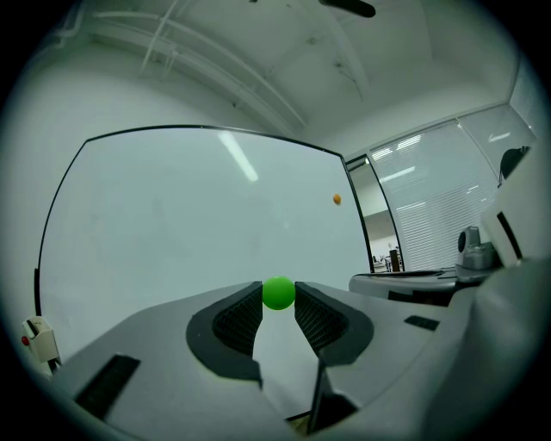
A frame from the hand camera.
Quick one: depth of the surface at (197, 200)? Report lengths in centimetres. 26.4 cm
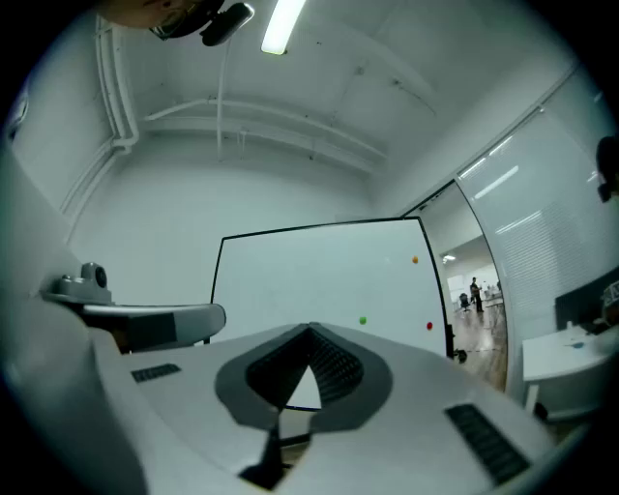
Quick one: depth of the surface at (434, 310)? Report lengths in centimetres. 49.7 cm
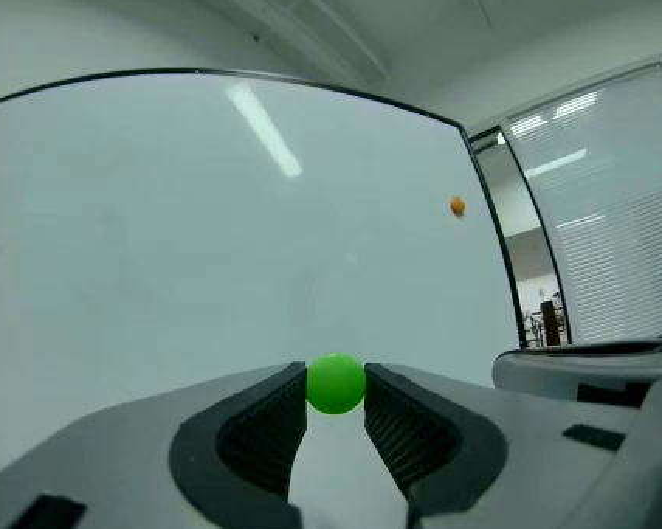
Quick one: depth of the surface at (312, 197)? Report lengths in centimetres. 29.0 cm
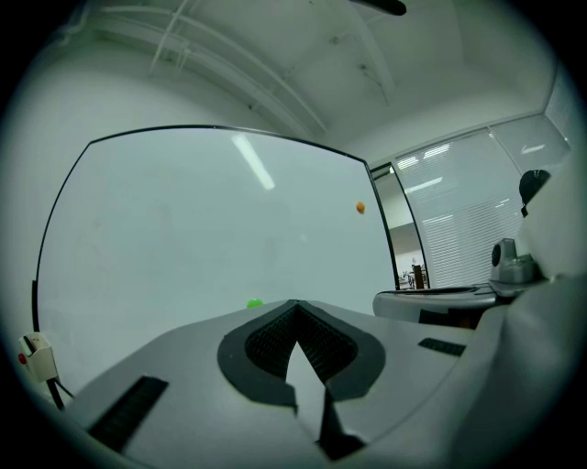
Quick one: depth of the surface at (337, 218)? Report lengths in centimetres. 34.4 cm
